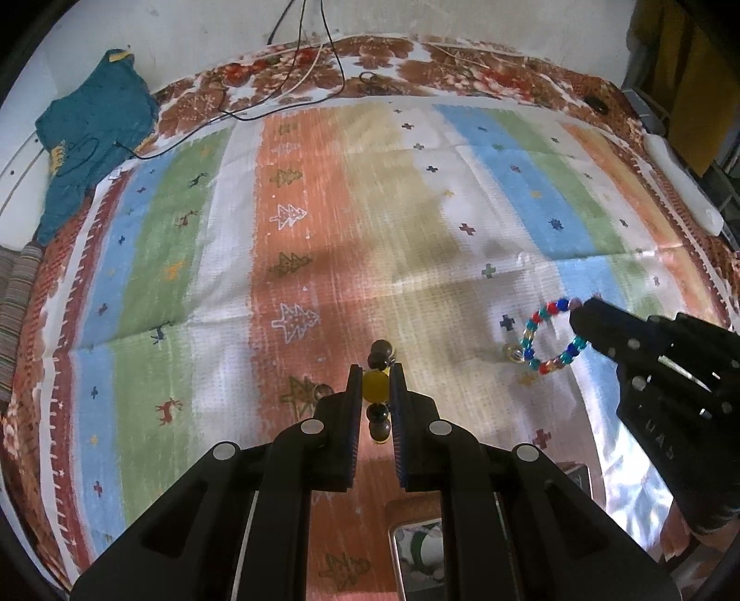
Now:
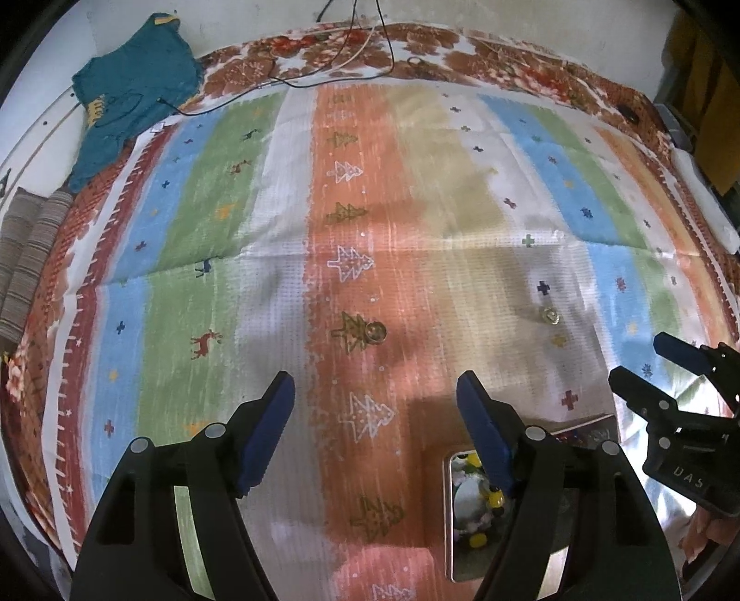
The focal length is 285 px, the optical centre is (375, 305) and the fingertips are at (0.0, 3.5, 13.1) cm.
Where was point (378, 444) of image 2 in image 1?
[336, 505]
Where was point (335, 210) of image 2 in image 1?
[278, 261]
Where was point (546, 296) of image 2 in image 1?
[511, 331]
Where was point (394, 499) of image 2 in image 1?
[359, 553]
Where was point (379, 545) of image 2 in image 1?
[350, 592]
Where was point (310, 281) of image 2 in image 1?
[256, 344]
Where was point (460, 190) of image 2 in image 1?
[412, 221]
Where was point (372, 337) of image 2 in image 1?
[321, 400]
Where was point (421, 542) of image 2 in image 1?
[392, 587]
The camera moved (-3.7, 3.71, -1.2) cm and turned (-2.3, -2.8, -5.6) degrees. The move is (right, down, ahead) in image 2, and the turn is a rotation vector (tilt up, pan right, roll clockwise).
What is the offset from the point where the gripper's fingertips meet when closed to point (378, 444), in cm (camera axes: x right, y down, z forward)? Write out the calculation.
Match in image 1: (336, 505)
Lens distortion: too large to triangulate
Depth ≈ 19.4 cm
Right of the camera ≈ 0.2 cm
Down from the camera ≈ 10.3 cm
Offset = (right, down, depth) − fingertips = (0.2, 10.3, 19.4) − (0.0, 3.5, 13.1) = (0.2, 6.8, 6.3) cm
Between the fingers? no
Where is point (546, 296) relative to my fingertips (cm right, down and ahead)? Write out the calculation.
Match in image 1: (511, 331)
Lens distortion: too large to triangulate
Depth ≈ 25.2 cm
Right of the camera ≈ 17.5 cm
Down from the camera ≈ -0.9 cm
Offset = (right, down, depth) − fingertips = (17.5, -0.9, 25.2) − (0.0, 3.5, 13.1) = (17.5, -4.4, 12.1) cm
Between the fingers? no
